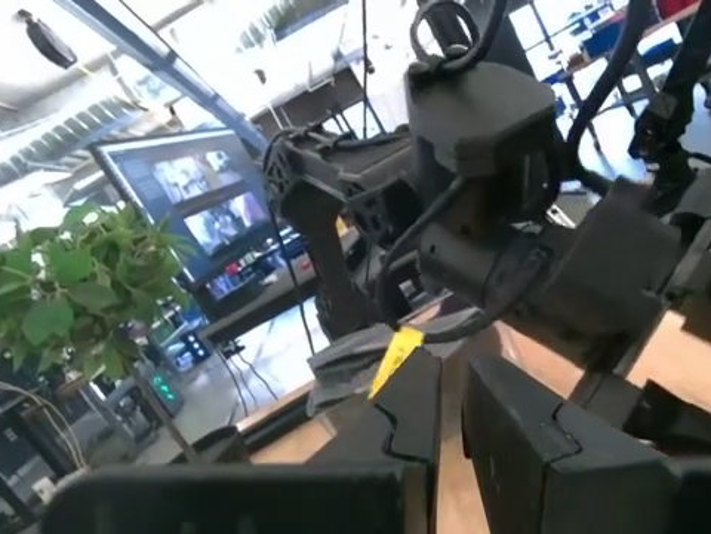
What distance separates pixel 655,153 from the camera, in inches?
approx. 30.5 in
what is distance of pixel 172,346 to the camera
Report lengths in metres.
approx. 5.147 m
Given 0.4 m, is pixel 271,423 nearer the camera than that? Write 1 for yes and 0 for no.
0
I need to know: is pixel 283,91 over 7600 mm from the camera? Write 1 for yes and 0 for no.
0
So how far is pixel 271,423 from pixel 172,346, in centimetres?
approx. 470.4 cm
